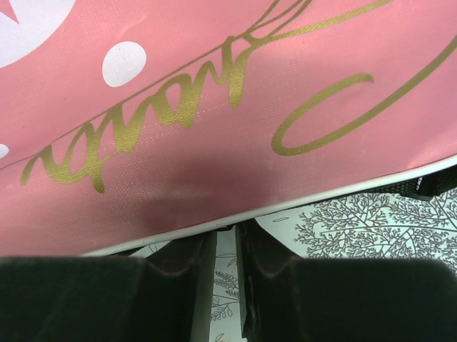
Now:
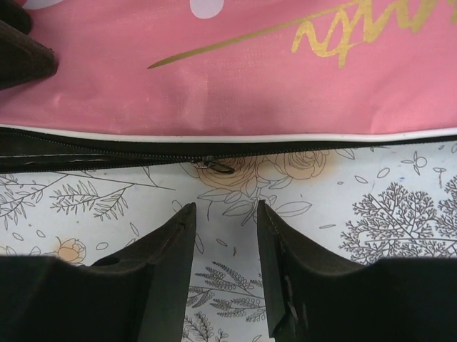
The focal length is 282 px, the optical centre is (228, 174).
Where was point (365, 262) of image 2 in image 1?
[322, 254]
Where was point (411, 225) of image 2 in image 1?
[365, 213]
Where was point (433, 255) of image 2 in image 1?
[388, 242]
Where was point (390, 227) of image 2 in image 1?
[345, 217]
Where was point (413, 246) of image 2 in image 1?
[368, 234]
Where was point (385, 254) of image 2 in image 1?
[341, 244]
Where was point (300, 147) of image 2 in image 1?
moved
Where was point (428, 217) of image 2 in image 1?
[381, 204]
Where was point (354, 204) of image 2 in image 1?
hidden
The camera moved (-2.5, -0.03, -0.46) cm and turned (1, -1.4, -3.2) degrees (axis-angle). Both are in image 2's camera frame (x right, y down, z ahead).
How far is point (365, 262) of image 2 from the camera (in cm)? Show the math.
Match in image 1: (322, 254)
Lens distortion: small
Without the rotation = (322, 254) rotated by (-1, 1.4, 3.2) degrees = (325, 265)
Shift in x = 325 - 365 = -40 px
Pixels from centre = 325 - 228 = 97 px
Depth = (focal length * move right - pixels from centre * move ahead) / shift = (282 * (-2.5) - 97 * (-0.46)) / (-40) = (-705 - (-44.62)) / (-40) = -660.38 / (-40) = 16.5 cm
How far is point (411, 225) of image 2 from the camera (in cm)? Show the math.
Match in image 1: (365, 213)
Lens distortion: small
Without the rotation = (365, 213) rotated by (-1, 1.4, 3.2) degrees = (371, 226)
Shift in x = 371 - 411 = -40 px
Pixels from centre = 371 - 228 = 143 px
Depth = (focal length * move right - pixels from centre * move ahead) / shift = (282 * (-2.5) - 143 * (-0.46)) / (-40) = (-705 - (-65.78)) / (-40) = -639.22 / (-40) = 16.0 cm
